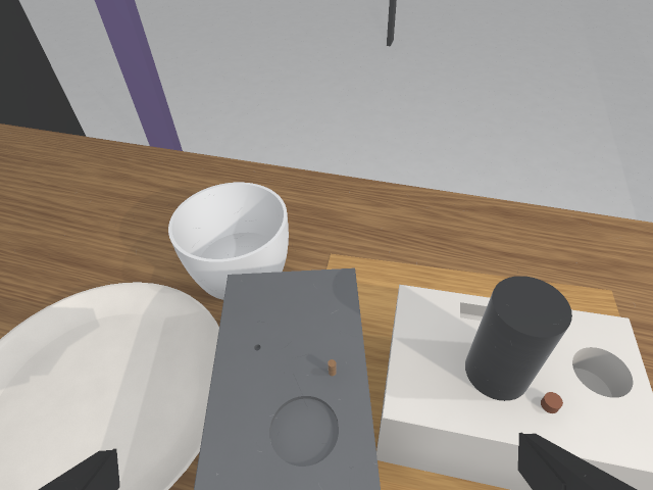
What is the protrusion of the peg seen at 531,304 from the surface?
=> Roughly 6.5cm.
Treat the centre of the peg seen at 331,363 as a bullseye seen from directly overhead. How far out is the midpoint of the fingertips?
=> Roughly 8.5cm.
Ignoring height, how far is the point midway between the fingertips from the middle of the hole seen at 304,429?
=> Roughly 5.4cm.
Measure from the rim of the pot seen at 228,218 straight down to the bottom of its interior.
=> Roughly 5.6cm.
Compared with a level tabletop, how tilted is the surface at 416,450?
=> Roughly 90 degrees.
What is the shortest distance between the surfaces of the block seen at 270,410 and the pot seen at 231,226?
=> Roughly 2.2cm.
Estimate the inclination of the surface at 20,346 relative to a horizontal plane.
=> Roughly 26 degrees.
